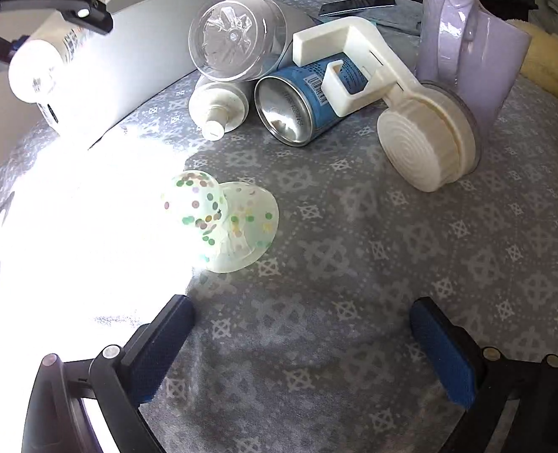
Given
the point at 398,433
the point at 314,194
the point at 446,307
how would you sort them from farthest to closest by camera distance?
1. the point at 314,194
2. the point at 446,307
3. the point at 398,433

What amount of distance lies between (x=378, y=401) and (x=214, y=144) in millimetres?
183

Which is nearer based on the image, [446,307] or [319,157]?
[446,307]

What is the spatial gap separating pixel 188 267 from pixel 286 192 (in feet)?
0.219

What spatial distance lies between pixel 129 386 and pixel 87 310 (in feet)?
0.299

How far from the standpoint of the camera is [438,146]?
0.335ft

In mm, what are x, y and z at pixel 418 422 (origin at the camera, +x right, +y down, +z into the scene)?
(58, 82, 75)

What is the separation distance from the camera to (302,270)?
12.0 centimetres

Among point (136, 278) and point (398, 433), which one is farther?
point (136, 278)

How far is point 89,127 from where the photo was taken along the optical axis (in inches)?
8.22

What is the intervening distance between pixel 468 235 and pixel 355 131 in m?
0.100

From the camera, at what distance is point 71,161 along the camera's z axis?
0.204 m

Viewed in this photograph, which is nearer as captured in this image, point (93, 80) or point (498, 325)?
point (498, 325)

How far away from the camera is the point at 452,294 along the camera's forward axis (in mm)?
103

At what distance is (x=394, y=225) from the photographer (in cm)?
12.6

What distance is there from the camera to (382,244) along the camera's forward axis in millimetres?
122

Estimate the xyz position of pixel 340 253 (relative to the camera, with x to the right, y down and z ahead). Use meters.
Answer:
(0.029, 0.013, 0.121)

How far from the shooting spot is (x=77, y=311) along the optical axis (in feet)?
0.387

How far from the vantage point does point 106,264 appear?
5.27 inches

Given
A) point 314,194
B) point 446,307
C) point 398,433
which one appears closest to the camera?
point 398,433

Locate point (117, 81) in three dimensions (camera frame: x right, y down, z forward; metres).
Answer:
(-0.175, -0.156, 0.209)

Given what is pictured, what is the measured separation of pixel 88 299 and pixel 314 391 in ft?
0.444

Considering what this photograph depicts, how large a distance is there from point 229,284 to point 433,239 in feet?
0.347
